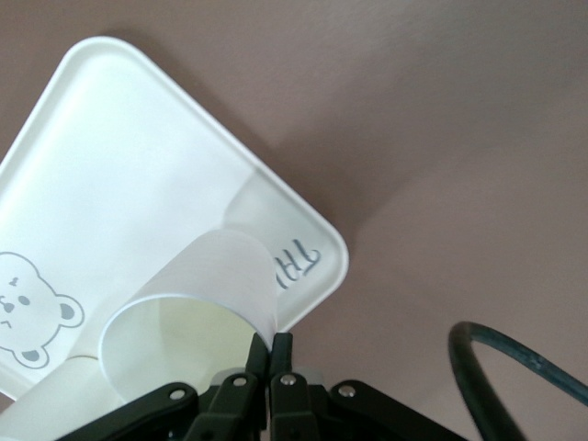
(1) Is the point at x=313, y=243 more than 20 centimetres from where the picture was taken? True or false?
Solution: true
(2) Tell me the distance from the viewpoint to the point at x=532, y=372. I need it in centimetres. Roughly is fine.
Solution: around 28 centimetres
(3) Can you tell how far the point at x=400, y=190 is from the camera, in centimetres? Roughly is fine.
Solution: around 23 centimetres
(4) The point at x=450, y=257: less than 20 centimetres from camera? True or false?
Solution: false
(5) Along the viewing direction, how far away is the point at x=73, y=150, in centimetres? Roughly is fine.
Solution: around 23 centimetres
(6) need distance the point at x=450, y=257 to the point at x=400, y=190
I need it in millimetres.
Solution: around 63 millimetres
